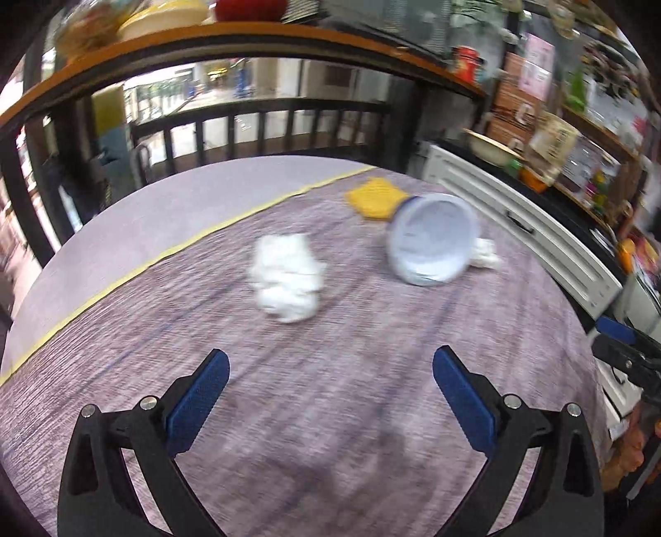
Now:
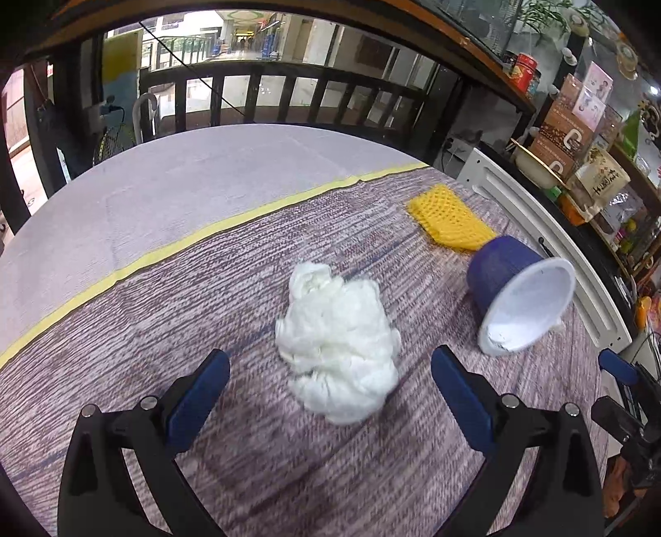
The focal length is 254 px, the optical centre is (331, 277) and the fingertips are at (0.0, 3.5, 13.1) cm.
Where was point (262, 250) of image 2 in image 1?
[242, 237]
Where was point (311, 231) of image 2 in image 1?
[275, 223]
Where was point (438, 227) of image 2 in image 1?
[369, 206]
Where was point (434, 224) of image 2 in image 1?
[366, 205]
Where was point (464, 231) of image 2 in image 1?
[390, 203]
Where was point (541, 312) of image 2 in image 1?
[449, 244]
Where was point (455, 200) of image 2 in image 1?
[388, 186]
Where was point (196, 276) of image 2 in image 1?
[201, 256]
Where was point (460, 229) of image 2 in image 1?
[387, 203]
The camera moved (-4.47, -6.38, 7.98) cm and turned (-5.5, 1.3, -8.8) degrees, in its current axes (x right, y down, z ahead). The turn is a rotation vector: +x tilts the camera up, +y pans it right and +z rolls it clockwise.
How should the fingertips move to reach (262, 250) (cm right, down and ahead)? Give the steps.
Match in image 1: (242, 237)
Lens distortion: small
With the camera's turn undone = (242, 237) rotated by (5.5, -1.3, 8.8) degrees = (243, 197)
Parallax in y = 197 - 250 = -53 px
Pixels from centre = 197 - 277 = -80 px
Depth = (focal length * move down - pixels from centre * move ahead) / parallax = (254 * (-6.38) - (-80) * 7.98) / (-53) = (-1620.52 - (-638.4)) / (-53) = -982.12 / (-53) = 18.5 cm
Right of the camera ~ -5.2 cm
Down from the camera ~ -2.1 cm
From the fingertips = (right, down, depth) - fingertips = (-5.2, -2.1, 18.5) - (0.0, 3.5, 13.1) = (-5.2, -5.6, 5.4) cm
Between the fingers? no
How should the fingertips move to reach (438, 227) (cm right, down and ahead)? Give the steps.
Match in image 1: (369, 206)
Lens distortion: too large to triangulate
Depth ~ 22.3 cm
Right of the camera ~ 10.2 cm
Down from the camera ~ -4.8 cm
From the fingertips = (right, down, depth) - fingertips = (10.2, -4.8, 22.3) - (0.0, 3.5, 13.1) = (10.2, -8.3, 9.2) cm
Between the fingers? no
